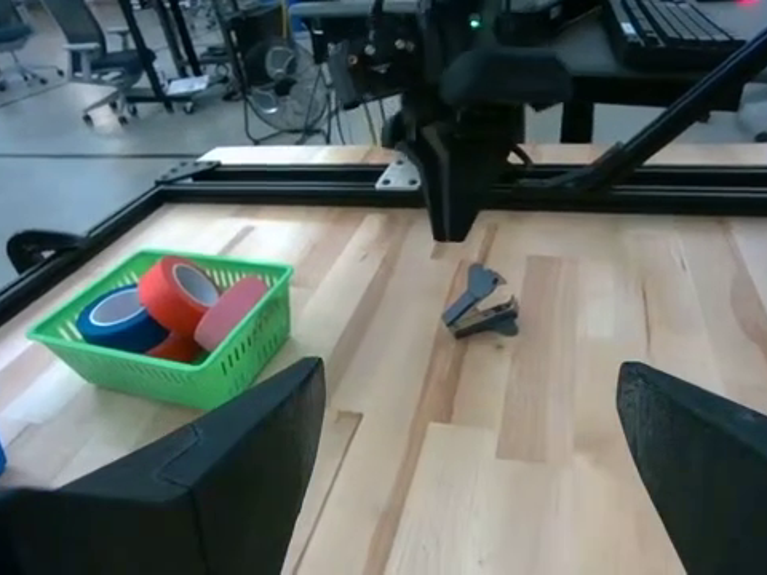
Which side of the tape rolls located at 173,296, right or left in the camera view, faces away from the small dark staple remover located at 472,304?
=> Left
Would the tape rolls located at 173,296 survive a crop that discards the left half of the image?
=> No
